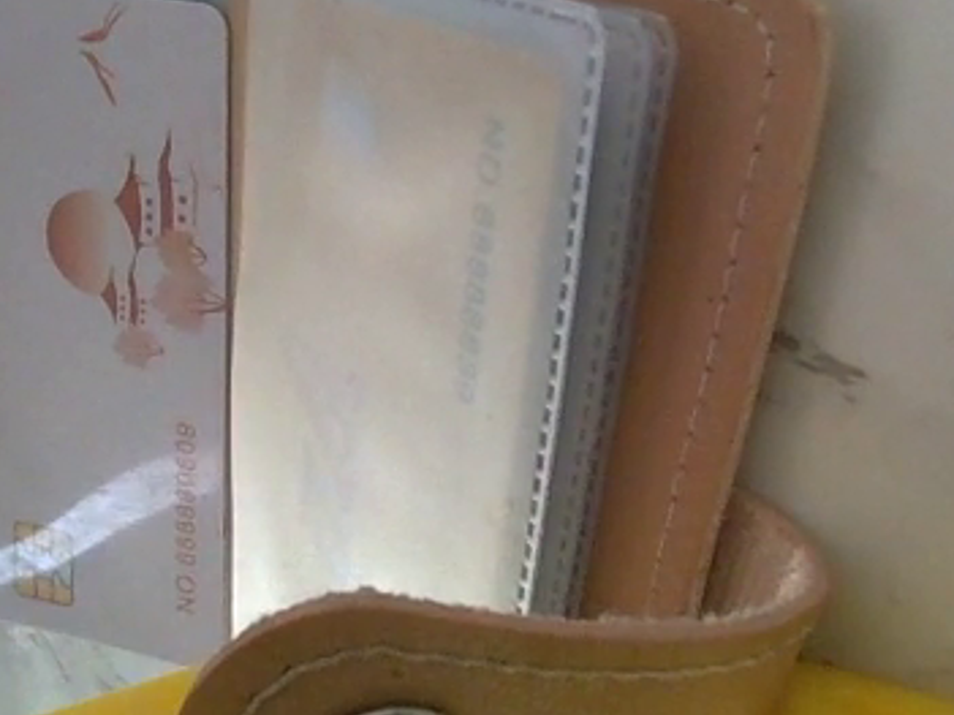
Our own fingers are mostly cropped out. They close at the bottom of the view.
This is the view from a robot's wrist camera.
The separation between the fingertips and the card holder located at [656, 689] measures 1 in.
